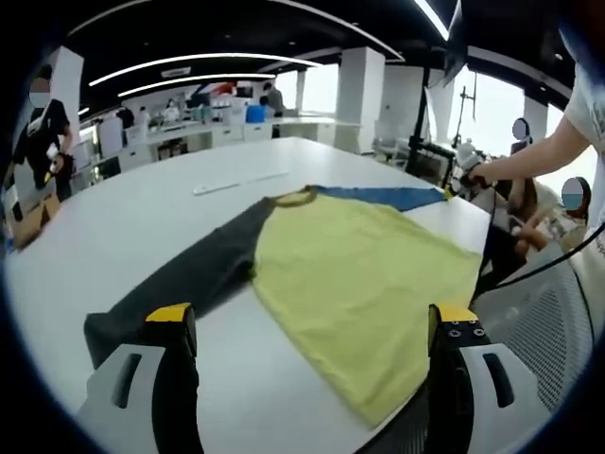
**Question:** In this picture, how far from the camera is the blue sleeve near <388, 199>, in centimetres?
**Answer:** about 49.4 centimetres

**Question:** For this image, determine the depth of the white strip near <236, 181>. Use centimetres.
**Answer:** about 55.6 centimetres

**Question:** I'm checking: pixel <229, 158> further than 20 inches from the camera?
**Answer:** yes

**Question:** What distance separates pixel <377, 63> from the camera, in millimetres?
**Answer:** about 3195 millimetres

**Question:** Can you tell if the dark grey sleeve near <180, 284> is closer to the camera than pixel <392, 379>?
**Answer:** no

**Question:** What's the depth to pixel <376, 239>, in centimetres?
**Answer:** about 34.6 centimetres

